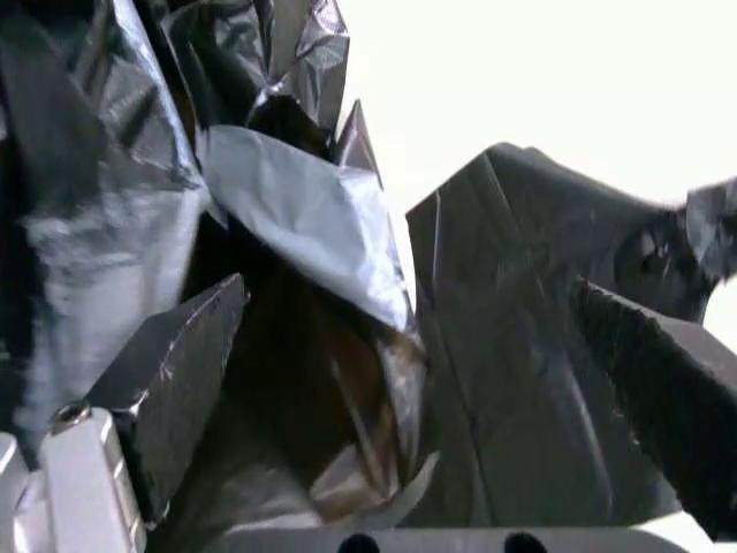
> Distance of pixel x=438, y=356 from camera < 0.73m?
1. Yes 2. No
1
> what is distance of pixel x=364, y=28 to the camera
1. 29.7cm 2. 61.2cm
2
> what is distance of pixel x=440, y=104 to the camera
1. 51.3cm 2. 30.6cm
1
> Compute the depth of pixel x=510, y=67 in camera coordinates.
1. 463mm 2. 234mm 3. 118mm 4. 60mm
1
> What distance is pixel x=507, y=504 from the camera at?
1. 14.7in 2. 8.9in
1
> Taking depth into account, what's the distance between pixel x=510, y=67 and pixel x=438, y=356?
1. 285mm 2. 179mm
1
